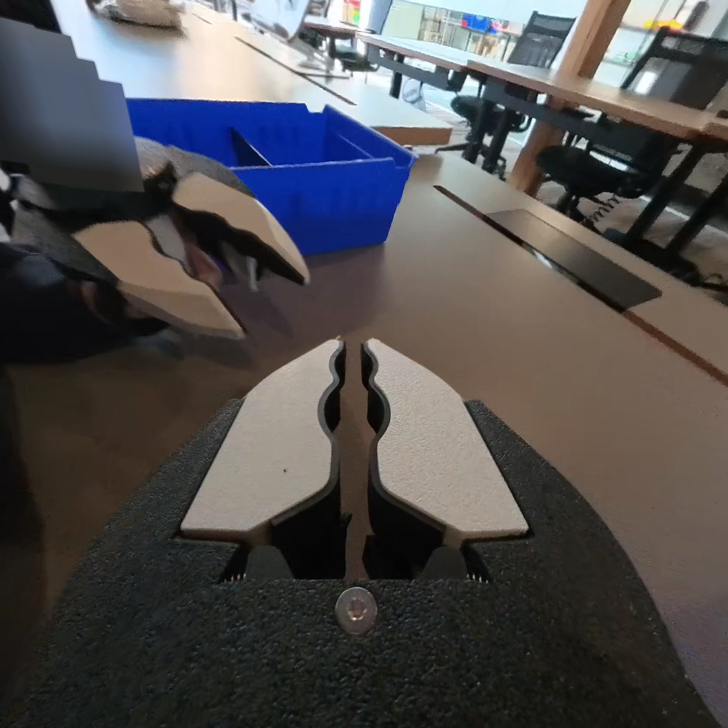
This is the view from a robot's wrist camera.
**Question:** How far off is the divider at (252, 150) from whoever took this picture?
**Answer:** about 15.7 in

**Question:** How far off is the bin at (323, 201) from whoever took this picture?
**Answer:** about 13.9 in

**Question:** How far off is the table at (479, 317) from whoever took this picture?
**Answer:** about 14.7 in

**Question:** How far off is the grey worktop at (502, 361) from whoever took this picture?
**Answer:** about 13.0 in

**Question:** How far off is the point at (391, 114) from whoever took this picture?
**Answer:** about 29.7 in

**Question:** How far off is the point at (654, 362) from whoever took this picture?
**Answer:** about 14.3 in

